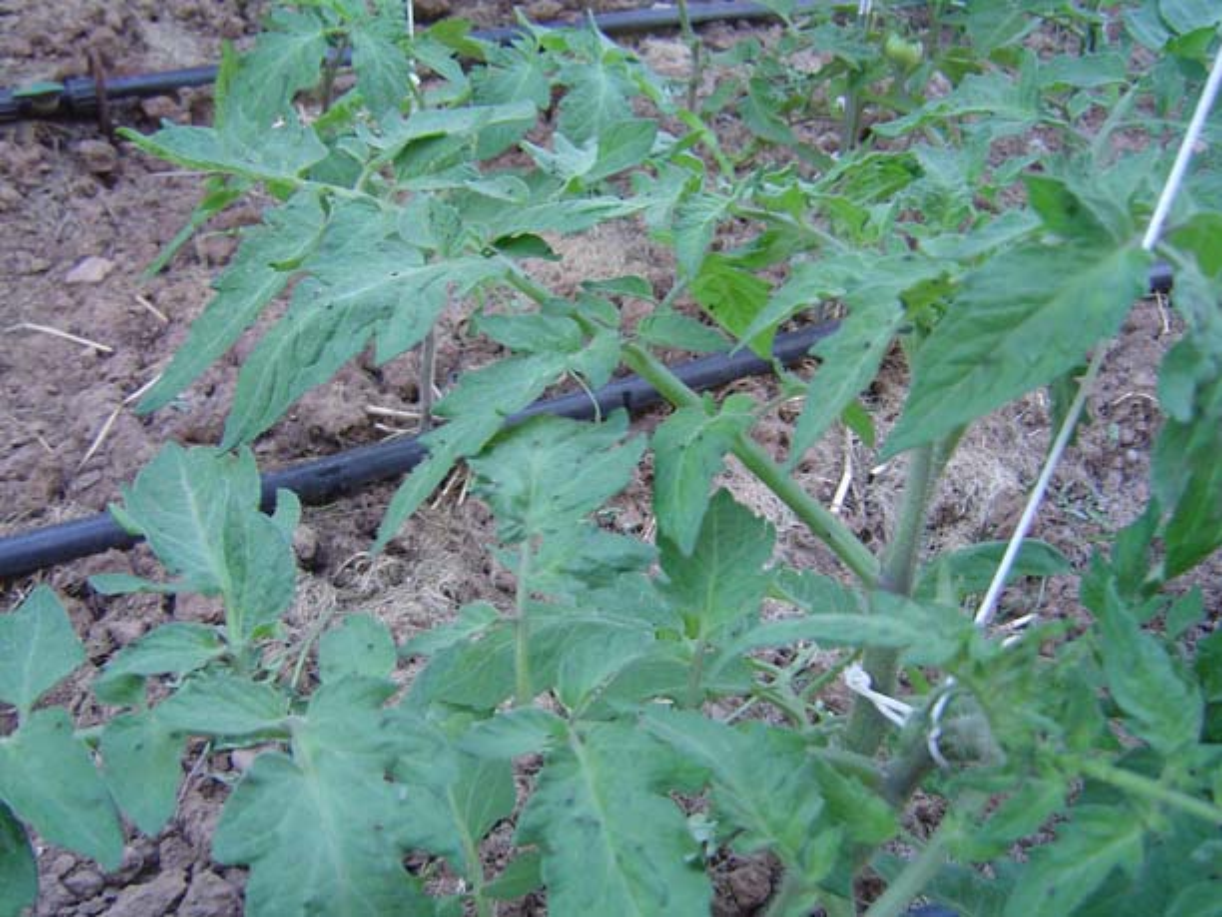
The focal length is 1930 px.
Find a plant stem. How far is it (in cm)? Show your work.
Position in the image: (893, 584)
Endpoints: (861, 752), (929, 444)
Span in the image = √((929 − 861)² + (752 − 444)²) = 315 px
True span ≈ 13.3 cm
Depth = focal length × true span ÷ span in the image = 1930 × 13.3 ÷ 315 = 81.5 cm
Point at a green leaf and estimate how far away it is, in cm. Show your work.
Position in the image: (1015, 332)
Endpoints: (885, 446), (1135, 248)
Span in the image = √((1135 − 885)² + (446 − 248)²) = 319 px
True span ≈ 10.4 cm
Depth = focal length × true span ÷ span in the image = 1930 × 10.4 ÷ 319 = 62.9 cm
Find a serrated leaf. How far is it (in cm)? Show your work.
Position in the image: (346, 316)
Endpoints: (222, 440), (488, 258)
Span in the image = √((488 − 222)² + (440 − 258)²) = 322 px
True span ≈ 12.5 cm
Depth = focal length × true span ÷ span in the image = 1930 × 12.5 ÷ 322 = 74.9 cm
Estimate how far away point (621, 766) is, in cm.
67.9
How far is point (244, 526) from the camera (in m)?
0.758
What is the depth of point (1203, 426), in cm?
62.4
